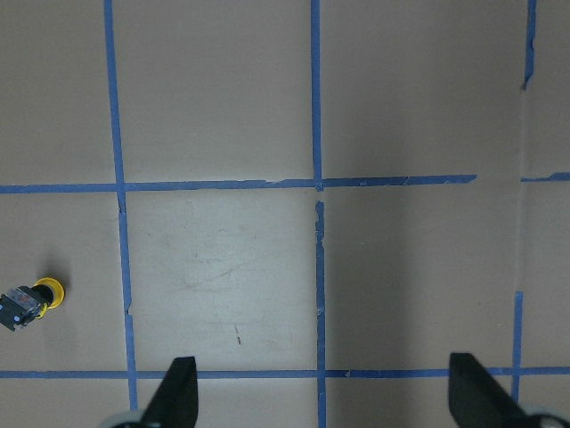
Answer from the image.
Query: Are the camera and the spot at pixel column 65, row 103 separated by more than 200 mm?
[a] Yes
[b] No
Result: a
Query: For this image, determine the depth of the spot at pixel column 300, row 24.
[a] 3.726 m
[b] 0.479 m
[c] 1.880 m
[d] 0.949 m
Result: b
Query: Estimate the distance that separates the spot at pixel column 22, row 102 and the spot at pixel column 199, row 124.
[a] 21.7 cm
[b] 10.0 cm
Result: a
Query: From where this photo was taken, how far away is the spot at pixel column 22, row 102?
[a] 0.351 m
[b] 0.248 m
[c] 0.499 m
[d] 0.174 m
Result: c
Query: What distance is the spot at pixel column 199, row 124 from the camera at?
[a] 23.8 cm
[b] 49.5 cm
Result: b
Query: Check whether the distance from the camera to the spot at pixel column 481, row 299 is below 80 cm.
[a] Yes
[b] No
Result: a
